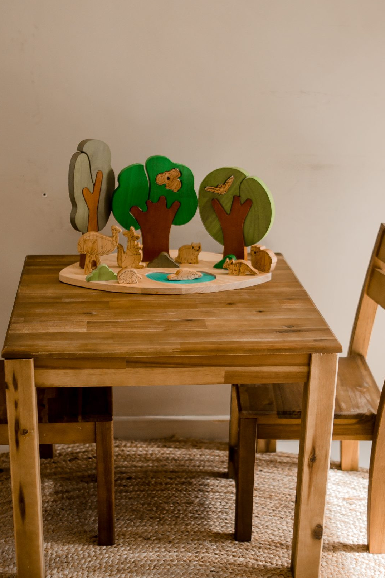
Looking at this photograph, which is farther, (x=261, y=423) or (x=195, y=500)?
(x=195, y=500)

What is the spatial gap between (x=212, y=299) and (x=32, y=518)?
0.64 meters

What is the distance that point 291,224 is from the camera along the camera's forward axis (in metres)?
2.17

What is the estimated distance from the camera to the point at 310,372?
1447 millimetres

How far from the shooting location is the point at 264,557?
5.64ft

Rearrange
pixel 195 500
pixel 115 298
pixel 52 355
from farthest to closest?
pixel 195 500, pixel 115 298, pixel 52 355

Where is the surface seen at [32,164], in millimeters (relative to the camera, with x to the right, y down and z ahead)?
(-483, -375, 2061)

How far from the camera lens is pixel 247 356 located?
143 cm

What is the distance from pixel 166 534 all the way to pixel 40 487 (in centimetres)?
37

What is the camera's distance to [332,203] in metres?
2.16

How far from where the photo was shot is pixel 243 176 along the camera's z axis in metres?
1.79

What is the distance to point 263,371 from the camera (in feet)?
4.75

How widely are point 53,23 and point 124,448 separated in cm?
132

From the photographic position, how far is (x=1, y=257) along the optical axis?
2130 mm

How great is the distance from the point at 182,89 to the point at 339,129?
487 mm

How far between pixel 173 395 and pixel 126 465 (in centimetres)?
29

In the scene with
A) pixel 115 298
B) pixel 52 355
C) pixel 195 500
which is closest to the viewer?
pixel 52 355

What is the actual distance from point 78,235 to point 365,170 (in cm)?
91

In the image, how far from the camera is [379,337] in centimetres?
228

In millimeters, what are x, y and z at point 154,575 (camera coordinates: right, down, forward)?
(-93, 692, 1644)

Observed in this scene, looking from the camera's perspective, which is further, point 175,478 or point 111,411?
point 175,478

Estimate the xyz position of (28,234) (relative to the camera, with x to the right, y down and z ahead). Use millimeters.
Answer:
(-511, -168, 2117)
